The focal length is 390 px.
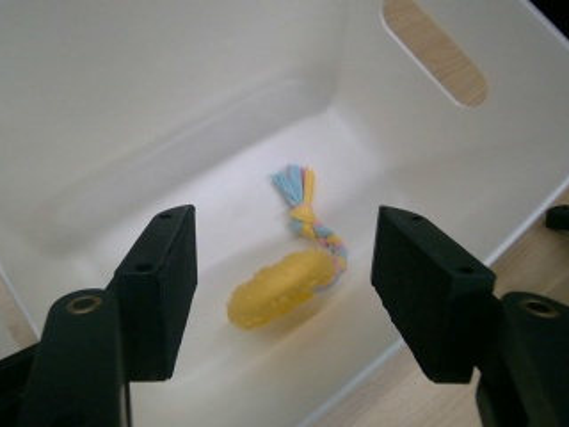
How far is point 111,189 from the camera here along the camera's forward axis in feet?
0.842

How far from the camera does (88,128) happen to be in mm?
216

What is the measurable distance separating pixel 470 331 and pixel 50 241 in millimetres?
246

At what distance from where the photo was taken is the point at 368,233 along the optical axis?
29.7 centimetres

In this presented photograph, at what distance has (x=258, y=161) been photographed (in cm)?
29.4

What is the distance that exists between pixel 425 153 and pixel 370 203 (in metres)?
0.053

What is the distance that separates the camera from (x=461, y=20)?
206 mm

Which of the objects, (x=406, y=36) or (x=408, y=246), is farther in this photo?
(x=406, y=36)

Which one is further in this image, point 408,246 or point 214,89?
point 214,89

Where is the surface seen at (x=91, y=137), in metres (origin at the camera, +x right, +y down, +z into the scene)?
(-0.118, -0.046, 0.225)

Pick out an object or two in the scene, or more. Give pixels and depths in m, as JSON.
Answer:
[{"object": "toy", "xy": [290, 281], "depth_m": 0.229}]

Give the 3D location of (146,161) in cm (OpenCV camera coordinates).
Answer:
(-9.9, -3.7, 26.8)

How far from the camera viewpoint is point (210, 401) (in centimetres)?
24.0

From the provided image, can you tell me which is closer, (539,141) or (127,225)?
(539,141)

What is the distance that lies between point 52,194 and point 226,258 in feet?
0.398

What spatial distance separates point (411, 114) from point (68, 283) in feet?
0.832

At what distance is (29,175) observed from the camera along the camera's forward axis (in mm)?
209

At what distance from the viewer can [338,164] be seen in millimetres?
309
